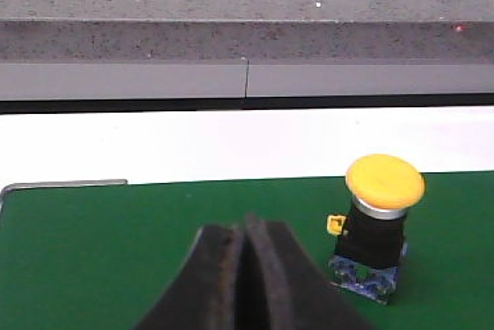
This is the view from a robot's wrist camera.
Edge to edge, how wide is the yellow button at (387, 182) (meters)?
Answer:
0.039 meters
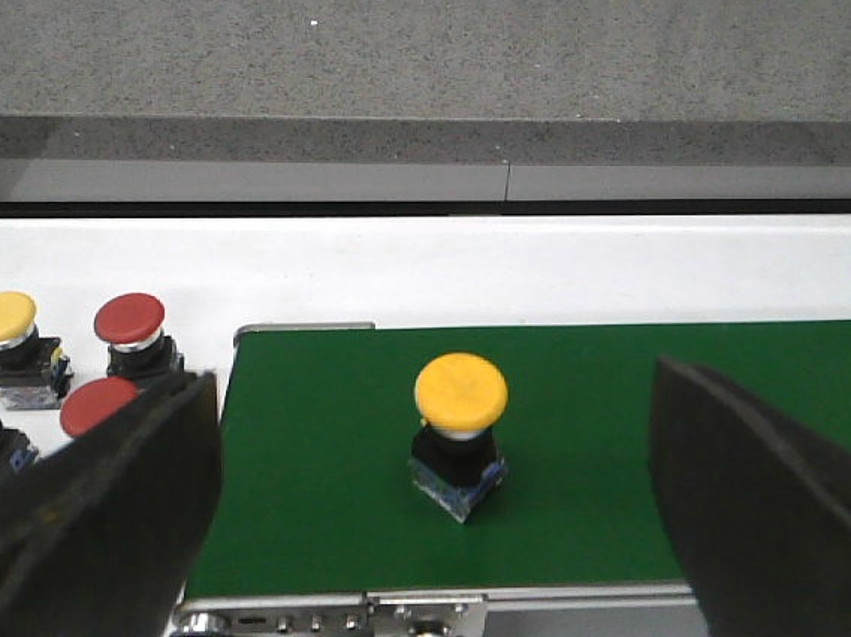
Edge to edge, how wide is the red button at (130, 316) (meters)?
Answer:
0.036 meters
